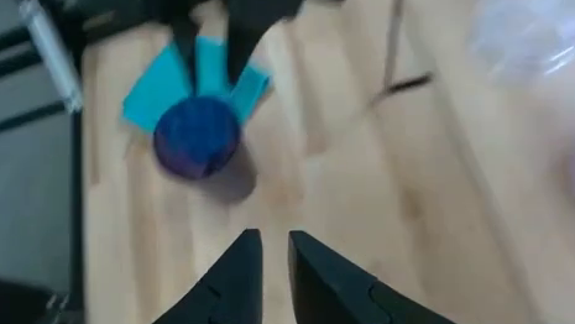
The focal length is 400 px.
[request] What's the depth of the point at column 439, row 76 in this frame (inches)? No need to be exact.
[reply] 12 inches
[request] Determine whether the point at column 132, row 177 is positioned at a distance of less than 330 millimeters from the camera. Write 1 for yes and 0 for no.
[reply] 0
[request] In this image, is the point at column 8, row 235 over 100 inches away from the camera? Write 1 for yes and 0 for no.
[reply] 0
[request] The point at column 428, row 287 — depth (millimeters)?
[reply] 389 millimeters
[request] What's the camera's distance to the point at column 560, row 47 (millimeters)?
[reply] 301 millimeters
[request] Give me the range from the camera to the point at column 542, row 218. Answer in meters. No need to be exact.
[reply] 0.26 meters
